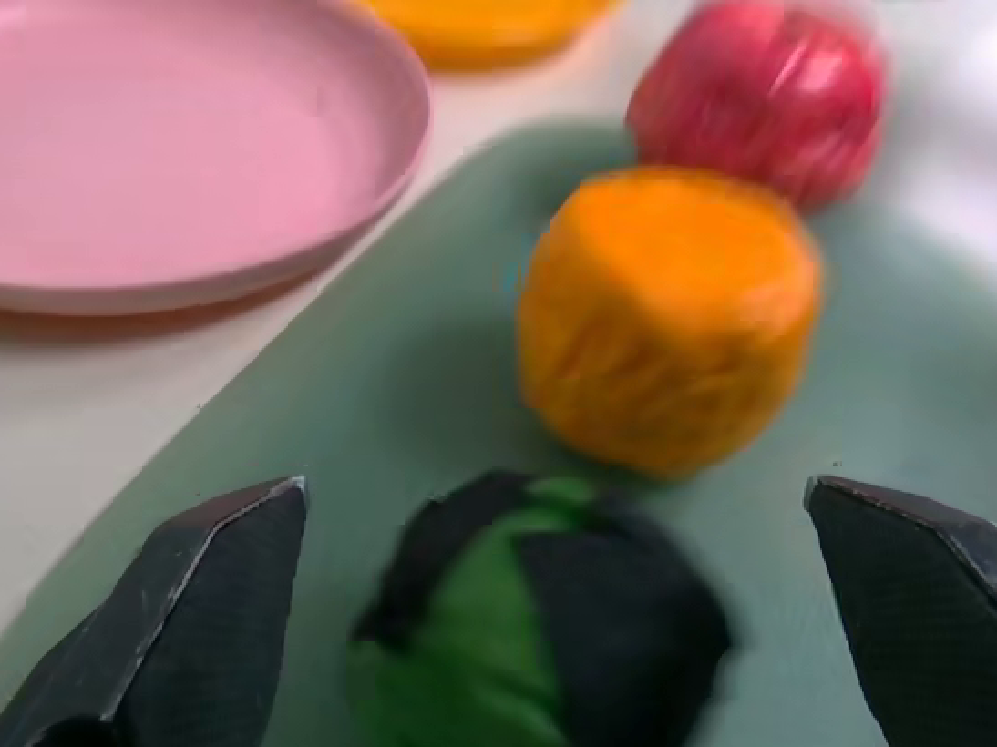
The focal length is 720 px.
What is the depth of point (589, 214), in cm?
15.4
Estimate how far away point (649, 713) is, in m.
0.096
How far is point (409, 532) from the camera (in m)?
0.115
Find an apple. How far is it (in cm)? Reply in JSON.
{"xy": [766, 92], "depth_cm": 20.4}
